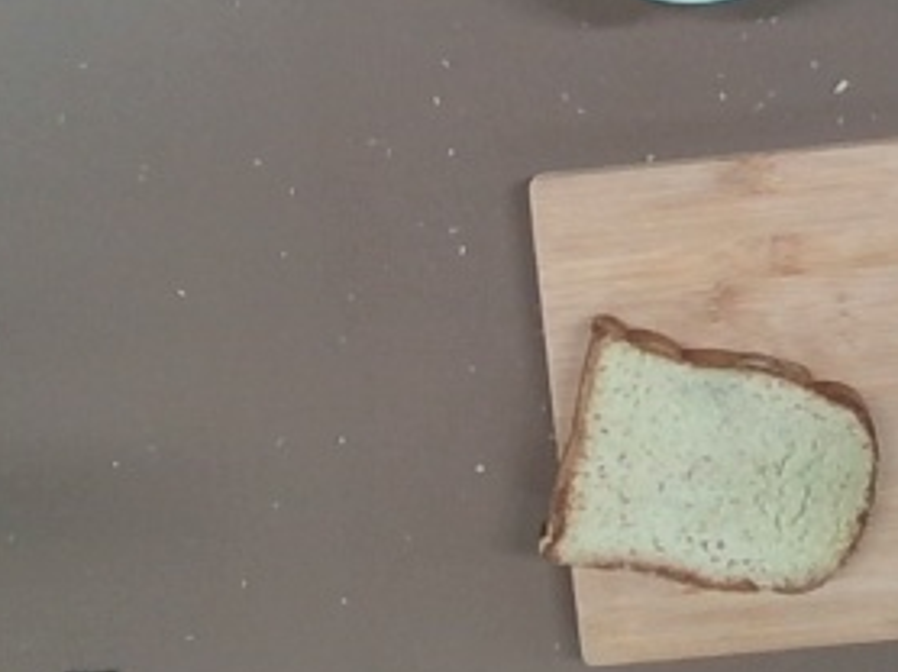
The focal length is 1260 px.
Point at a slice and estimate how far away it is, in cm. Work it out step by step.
Pixel: (718, 470)
Edge pixels: (569, 436), (868, 506)
Apparent size = sqrt((868 - 569)^2 + (506 - 436)^2) = 307 px
Actual size: about 13.9 cm
Distance from the camera = focal length * actual size / apparent size = 1260 * 13.9 / 307 = 57.0 cm
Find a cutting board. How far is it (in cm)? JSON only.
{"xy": [854, 260], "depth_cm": 56.1}
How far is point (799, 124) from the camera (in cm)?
56.0
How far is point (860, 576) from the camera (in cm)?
59.4
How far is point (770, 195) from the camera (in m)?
0.555
